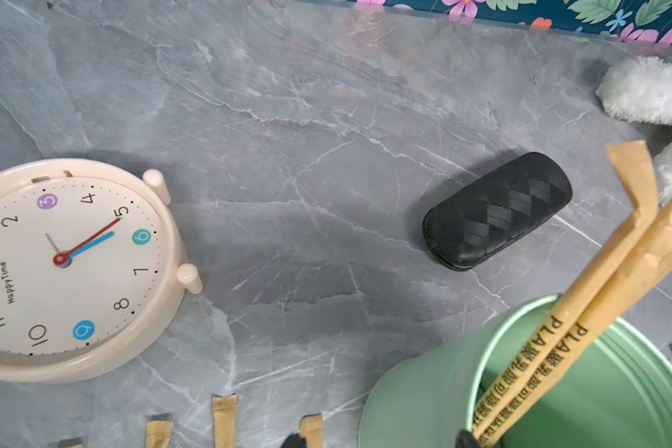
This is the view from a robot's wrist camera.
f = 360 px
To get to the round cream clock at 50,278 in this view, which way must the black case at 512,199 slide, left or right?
Left

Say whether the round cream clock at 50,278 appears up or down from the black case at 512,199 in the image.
Down

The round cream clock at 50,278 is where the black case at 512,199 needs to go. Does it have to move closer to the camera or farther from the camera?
Closer

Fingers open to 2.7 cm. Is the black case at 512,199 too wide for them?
Yes

